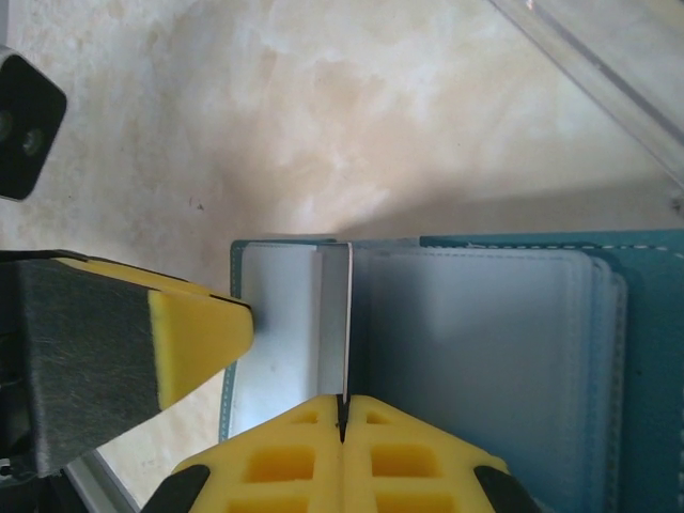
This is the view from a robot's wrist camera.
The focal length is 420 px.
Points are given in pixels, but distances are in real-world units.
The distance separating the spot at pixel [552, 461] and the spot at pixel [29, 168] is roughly 18.3 cm.
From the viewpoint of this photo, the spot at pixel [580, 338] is 7.4 cm away.
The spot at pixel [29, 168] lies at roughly 15.0 cm from the camera.
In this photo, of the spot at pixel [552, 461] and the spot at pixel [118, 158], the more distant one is the spot at pixel [118, 158].
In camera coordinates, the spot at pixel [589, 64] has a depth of 9.3 cm.
